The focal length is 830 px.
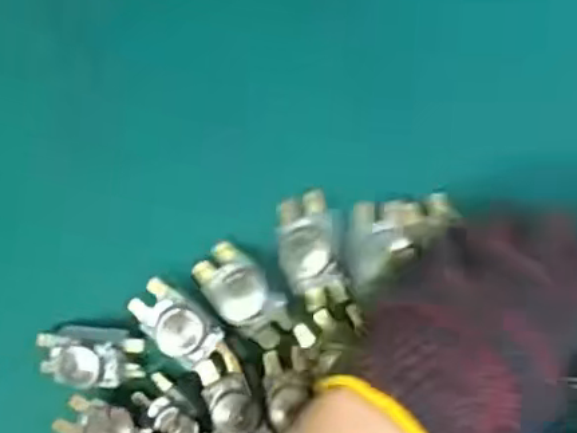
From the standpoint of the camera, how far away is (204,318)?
0.429m

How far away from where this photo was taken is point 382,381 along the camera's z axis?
11.97 inches

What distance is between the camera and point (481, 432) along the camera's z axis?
0.302 meters

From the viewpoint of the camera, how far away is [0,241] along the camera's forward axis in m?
0.478

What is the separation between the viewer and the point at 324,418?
0.966 ft

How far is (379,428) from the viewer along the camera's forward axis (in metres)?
0.292

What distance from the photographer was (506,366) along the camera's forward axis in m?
0.312
